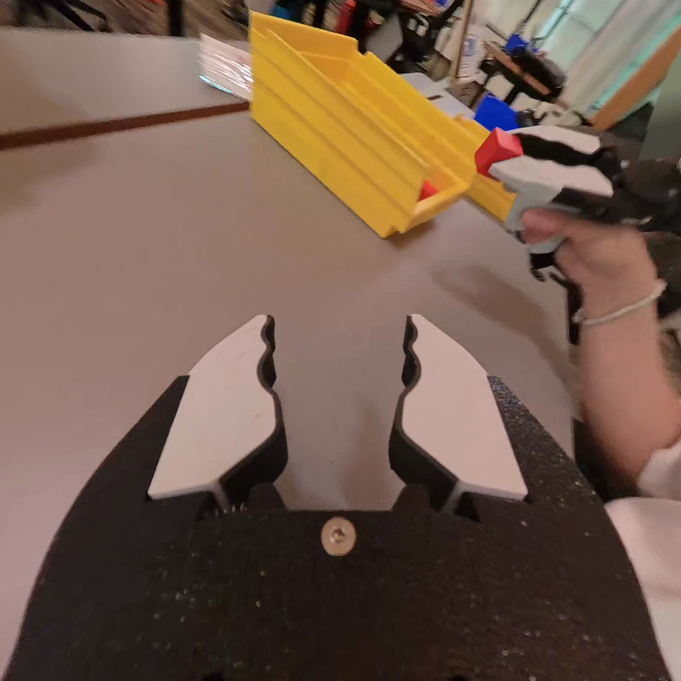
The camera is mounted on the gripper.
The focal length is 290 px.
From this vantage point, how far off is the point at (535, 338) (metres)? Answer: 0.398 metres.
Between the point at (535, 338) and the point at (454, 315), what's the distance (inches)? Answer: 5.4 inches.
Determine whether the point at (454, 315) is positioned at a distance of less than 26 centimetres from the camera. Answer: No.
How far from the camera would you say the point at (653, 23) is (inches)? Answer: 153.6 inches.
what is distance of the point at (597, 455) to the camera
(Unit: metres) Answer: 0.350 metres.
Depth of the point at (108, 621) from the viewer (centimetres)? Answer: 4.0 centimetres.
